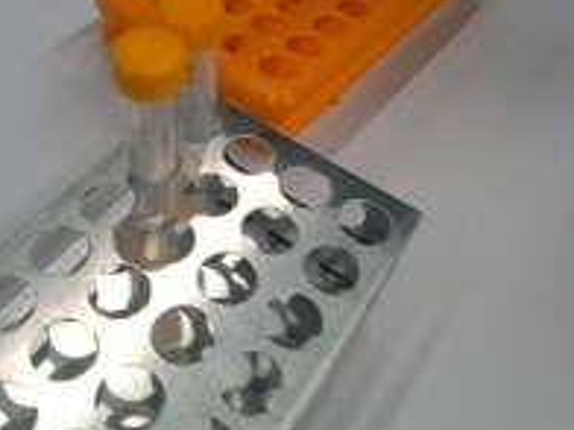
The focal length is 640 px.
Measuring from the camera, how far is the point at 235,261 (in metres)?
0.20

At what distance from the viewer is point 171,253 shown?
0.20 metres

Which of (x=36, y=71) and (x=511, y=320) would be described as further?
(x=36, y=71)

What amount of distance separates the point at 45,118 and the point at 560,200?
271 millimetres

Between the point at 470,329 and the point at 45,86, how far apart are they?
9.63 inches

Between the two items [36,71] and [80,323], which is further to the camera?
[36,71]

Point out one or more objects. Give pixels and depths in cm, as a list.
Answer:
- rack (203, 320): 18.7 cm
- orange-capped tubes (147, 74): 17.1 cm

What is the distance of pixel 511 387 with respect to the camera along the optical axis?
0.28 metres

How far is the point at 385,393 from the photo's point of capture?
26.4 cm

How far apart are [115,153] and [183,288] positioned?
0.192 feet

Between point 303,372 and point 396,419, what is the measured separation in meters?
0.09

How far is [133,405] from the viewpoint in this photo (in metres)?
0.17

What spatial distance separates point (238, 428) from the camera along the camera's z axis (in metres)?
0.17

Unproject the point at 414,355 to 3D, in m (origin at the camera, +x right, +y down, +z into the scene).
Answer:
(0.053, 0.059, 0.276)

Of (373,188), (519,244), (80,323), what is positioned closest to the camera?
(80,323)

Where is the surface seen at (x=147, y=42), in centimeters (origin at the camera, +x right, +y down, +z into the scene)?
(-3.9, -4.8, 17.4)

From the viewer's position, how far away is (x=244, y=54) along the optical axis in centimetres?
30.9

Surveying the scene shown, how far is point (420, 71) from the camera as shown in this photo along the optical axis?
38.6 cm
